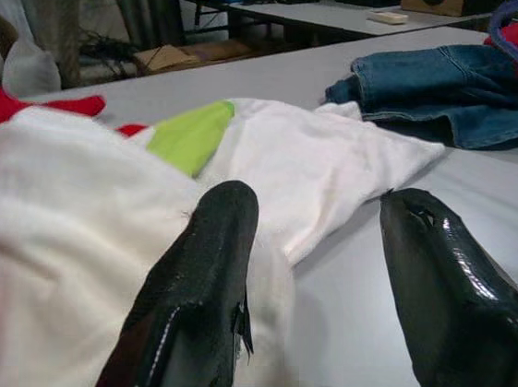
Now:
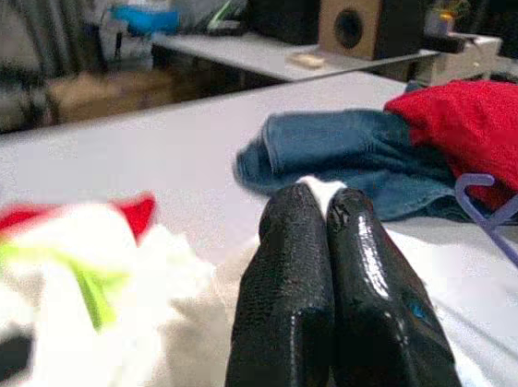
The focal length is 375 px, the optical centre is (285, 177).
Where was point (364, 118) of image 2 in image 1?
[461, 53]
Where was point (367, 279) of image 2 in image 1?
on the gripper
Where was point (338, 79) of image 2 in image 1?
[424, 33]
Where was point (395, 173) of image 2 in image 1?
[496, 108]
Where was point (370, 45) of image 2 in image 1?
[459, 1]
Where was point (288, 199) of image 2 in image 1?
on the gripper
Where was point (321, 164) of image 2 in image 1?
[415, 95]
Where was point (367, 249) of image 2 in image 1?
on the gripper
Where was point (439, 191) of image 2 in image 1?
out of view
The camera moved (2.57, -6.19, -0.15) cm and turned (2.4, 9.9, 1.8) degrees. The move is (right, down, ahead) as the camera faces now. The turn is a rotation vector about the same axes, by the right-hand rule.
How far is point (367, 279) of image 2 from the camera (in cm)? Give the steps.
In image 1: it moves with the camera, so can't triangulate
Depth ≈ 6.1 cm
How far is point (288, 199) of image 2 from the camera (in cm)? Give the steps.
In image 1: it moves with the camera, so can't triangulate
Depth ≈ 8.4 cm
